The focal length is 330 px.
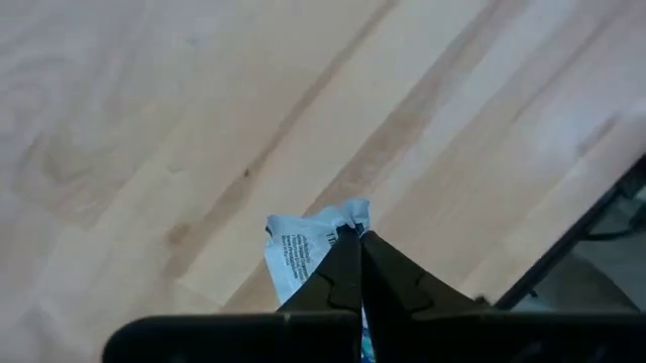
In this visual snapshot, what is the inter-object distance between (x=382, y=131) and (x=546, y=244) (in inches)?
6.89

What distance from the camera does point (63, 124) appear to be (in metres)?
0.167

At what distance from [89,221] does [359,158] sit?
0.162m

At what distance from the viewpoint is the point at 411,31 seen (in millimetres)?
188

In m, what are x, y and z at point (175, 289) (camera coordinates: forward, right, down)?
(0.208, -0.096, 0.067)

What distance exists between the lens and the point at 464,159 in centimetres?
22.0

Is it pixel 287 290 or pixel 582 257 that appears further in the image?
pixel 582 257

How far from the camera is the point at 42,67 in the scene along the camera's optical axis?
158mm

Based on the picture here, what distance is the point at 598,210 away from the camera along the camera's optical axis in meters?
0.260

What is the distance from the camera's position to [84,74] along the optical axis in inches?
6.37

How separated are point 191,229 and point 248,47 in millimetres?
111

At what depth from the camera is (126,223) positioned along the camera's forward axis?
189 millimetres

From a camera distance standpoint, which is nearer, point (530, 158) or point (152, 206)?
point (152, 206)

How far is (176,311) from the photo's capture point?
8.37 inches

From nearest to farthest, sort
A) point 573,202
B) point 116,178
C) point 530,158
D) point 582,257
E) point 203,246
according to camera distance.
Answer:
point 116,178 → point 203,246 → point 530,158 → point 573,202 → point 582,257

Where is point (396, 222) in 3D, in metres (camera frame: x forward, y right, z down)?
(0.225, 0.048, 0.026)

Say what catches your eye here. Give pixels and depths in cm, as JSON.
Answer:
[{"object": "crumpled white packet", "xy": [307, 251], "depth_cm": 11.7}]

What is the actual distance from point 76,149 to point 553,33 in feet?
0.953
